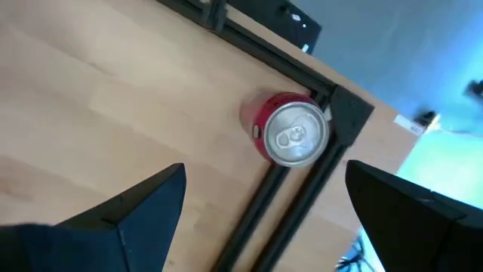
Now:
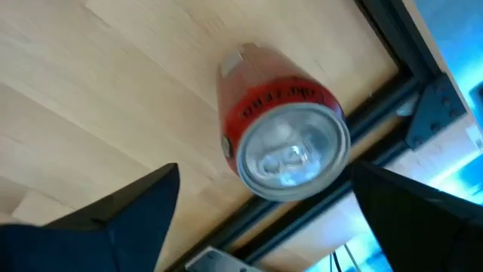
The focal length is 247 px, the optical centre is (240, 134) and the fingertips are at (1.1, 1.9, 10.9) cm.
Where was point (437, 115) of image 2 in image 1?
[352, 115]
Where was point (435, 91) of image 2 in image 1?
[338, 97]
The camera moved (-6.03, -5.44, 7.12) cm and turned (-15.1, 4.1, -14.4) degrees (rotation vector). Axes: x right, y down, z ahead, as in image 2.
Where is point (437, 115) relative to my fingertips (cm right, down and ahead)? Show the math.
In image 1: (352, 115)
Lens distortion: small
With the camera's turn undone = (352, 115) rotated by (15.1, -4.1, 14.4) degrees = (345, 76)
Shift in x = 345 - 437 = -92 px
Pixels from centre = 345 - 240 = 105 px
Depth = (focal length * move right - pixels from centre * move ahead) / shift = (247 * (-6.03) - 105 * 7.12) / (-92) = (-1489.41 - 747.6) / (-92) = -2237.01 / (-92) = 24.3 cm
Right of the camera ≈ 19.6 cm
Down from the camera ≈ -1.9 cm
Offset = (right, down, depth) - fingertips = (19.6, -1.9, 24.3) - (1.1, 1.9, 10.9) = (18.5, -3.8, 13.4) cm
Would closing now pinch that exact spot? no
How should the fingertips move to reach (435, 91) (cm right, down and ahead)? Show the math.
In image 1: (338, 97)
Lens distortion: small
With the camera's turn undone = (338, 97) rotated by (15.1, -4.1, 14.4) degrees = (338, 54)
Shift in x = 338 - 435 = -97 px
Pixels from centre = 338 - 240 = 98 px
Depth = (focal length * move right - pixels from centre * move ahead) / shift = (247 * (-6.03) - 98 * 7.12) / (-97) = (-1489.41 - 697.76) / (-97) = -2187.17 / (-97) = 22.5 cm
Right of the camera ≈ 17.9 cm
Down from the camera ≈ -4.0 cm
Offset = (right, down, depth) - fingertips = (17.9, -4.0, 22.5) - (1.1, 1.9, 10.9) = (16.8, -5.9, 11.6) cm
Would closing now pinch that exact spot? no
